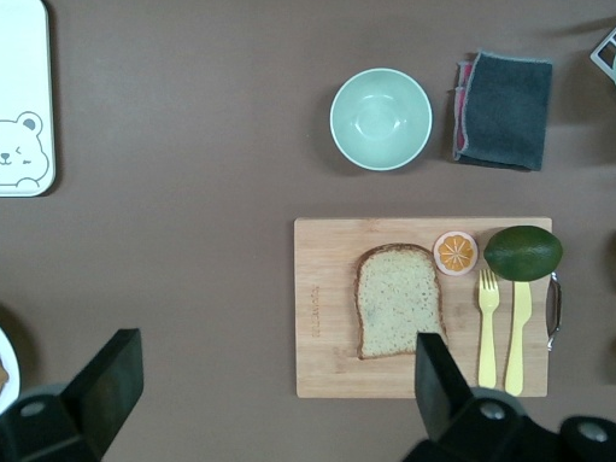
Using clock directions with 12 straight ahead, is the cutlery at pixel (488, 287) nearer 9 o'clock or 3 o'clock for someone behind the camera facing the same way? 3 o'clock
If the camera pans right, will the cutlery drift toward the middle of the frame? yes
